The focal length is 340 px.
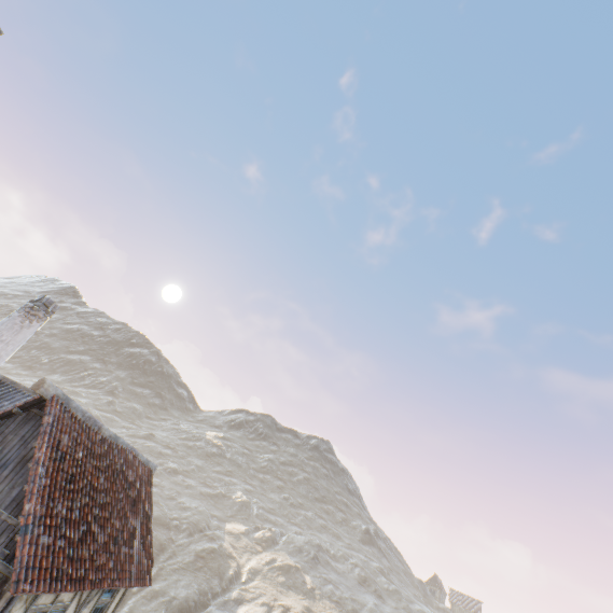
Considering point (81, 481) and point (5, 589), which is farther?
point (81, 481)

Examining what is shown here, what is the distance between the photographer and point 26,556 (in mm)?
6700

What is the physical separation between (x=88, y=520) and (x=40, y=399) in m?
3.42

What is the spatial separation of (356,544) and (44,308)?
8381 cm

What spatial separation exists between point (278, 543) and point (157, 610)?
27766 mm

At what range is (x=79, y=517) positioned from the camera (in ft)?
28.9

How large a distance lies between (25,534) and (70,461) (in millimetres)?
2099

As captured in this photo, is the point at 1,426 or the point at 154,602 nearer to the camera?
the point at 1,426

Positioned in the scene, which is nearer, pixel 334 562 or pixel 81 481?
pixel 81 481

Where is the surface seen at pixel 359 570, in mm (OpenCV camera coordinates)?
(8857, 43673, 58519)

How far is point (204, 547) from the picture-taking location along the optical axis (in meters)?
42.4

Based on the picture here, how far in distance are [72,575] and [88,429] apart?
3393 millimetres

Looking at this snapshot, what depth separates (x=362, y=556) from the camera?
6896 cm

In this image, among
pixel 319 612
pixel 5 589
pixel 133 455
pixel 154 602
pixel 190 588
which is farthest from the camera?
pixel 319 612

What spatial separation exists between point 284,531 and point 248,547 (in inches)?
523

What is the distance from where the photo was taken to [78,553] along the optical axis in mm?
8392

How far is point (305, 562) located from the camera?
51.6 meters

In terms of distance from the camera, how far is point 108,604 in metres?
10.7

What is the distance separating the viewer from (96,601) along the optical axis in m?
10.0

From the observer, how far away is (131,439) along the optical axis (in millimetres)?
67179

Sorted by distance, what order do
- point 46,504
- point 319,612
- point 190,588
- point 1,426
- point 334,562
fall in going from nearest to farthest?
point 46,504 → point 1,426 → point 190,588 → point 319,612 → point 334,562

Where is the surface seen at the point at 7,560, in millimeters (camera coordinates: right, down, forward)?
(-5688, 4824, 6876)

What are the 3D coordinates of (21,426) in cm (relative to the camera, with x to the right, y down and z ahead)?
(-669, 279, 837)
